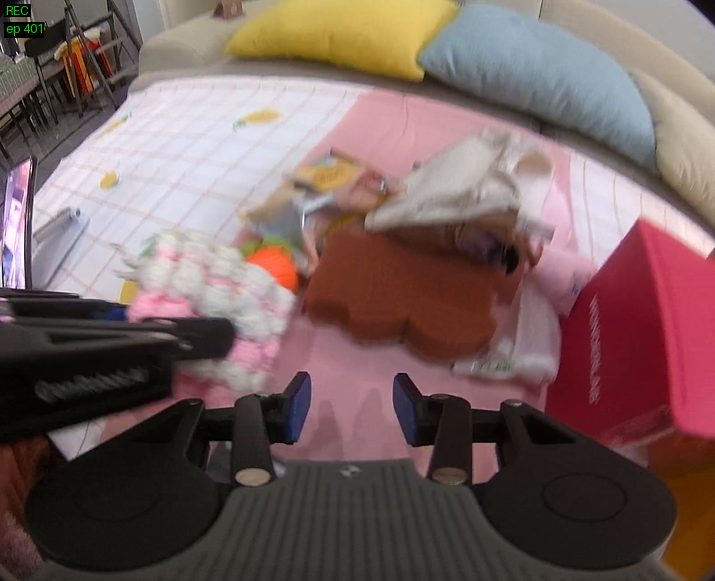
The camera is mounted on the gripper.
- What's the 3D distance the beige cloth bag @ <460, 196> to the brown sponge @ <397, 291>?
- About 0.067 m apart.
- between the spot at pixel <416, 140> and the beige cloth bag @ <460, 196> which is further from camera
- The spot at pixel <416, 140> is more distant.
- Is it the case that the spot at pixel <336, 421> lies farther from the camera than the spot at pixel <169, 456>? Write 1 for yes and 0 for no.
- 1
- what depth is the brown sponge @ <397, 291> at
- Around 0.199 m.
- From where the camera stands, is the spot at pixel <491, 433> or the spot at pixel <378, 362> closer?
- The spot at pixel <491, 433> is closer to the camera.
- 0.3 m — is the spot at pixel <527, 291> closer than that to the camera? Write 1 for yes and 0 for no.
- 1
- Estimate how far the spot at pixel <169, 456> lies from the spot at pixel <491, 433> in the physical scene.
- The distance is about 0.081 m.
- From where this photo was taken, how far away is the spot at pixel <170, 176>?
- Depth: 0.322 m.
